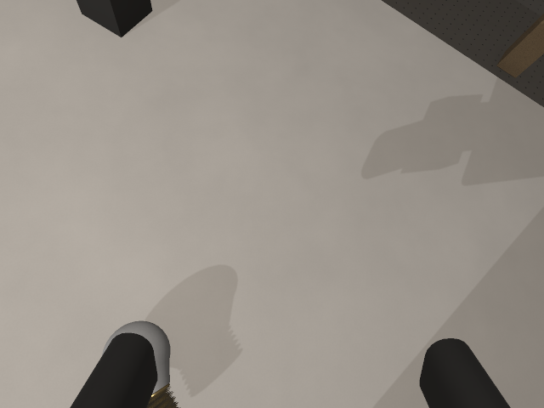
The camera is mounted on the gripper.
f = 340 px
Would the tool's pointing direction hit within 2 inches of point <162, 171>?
no

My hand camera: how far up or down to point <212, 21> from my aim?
4.7 inches up

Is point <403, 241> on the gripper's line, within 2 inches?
no

